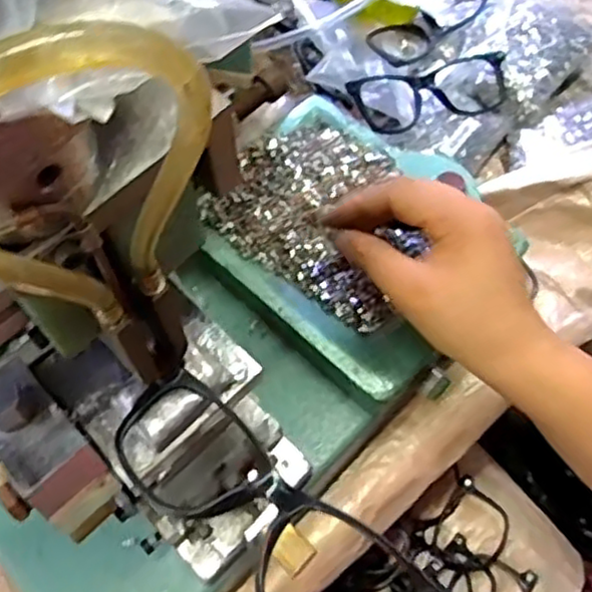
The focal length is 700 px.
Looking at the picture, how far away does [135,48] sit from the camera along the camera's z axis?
13.5 cm

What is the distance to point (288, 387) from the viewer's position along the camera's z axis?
451 millimetres

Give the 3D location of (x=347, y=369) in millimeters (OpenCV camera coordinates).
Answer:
(29, 42, 419)

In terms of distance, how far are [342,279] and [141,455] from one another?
195mm

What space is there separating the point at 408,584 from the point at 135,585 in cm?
22.1

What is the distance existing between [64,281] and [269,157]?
0.302 meters

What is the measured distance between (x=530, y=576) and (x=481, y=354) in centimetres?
24.2

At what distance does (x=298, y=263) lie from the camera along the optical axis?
454 mm

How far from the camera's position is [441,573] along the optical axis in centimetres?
52.9

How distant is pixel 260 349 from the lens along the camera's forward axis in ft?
1.506

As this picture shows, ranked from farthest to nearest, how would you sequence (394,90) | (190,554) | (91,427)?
(394,90) → (190,554) → (91,427)

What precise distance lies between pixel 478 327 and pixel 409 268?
0.045 m

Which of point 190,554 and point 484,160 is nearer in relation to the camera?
point 190,554

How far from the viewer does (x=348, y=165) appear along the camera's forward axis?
0.487m

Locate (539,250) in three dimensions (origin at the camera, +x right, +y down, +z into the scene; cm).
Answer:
(18.2, -3.6, 54.0)

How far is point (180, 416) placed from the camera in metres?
0.290

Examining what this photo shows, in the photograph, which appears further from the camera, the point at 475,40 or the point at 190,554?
the point at 475,40

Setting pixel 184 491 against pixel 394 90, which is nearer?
pixel 184 491

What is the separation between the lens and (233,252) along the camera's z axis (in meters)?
0.461

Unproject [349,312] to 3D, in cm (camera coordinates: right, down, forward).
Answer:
(3.3, 0.9, 44.2)

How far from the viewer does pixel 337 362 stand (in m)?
0.421

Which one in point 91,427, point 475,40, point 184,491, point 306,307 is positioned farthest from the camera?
point 475,40

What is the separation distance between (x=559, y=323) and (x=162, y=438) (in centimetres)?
32.9
